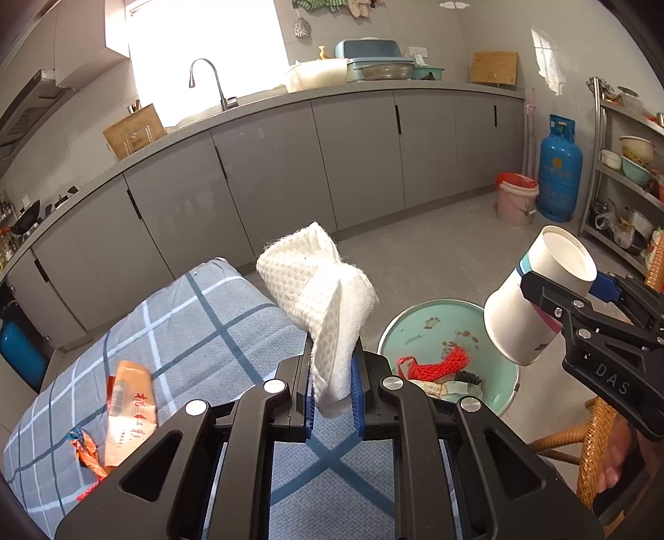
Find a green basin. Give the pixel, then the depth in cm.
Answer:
(419, 320), 40.9 cm

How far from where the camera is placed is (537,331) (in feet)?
0.41

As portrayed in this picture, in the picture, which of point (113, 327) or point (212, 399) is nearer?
point (212, 399)

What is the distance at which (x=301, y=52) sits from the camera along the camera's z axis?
1125 mm

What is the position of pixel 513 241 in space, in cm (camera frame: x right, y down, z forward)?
(95.6, -16.2, 107.3)

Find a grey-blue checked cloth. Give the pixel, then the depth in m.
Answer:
(179, 332), 0.311 m

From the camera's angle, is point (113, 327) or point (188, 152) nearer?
point (113, 327)

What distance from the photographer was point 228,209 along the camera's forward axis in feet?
3.36

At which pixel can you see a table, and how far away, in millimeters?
[216,316], 326 millimeters

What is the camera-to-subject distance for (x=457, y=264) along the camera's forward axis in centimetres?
103.6

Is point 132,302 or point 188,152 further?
point 132,302

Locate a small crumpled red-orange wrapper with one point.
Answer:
(87,453)

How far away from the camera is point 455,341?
0.43 meters

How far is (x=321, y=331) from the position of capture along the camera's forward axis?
0.10 meters

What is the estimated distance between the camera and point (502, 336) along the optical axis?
0.500ft

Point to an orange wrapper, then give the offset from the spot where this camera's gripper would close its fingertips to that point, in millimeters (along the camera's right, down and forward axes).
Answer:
(131, 407), offset (-224, 118, 64)

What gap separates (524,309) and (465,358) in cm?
34.5

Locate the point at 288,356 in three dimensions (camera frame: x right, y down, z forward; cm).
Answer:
(-4.3, 8.9, 25.9)

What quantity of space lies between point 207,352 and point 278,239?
3.120ft

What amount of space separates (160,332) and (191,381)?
12.2cm

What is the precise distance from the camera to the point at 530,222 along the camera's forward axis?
1.12 metres

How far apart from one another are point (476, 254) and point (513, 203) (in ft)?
1.33
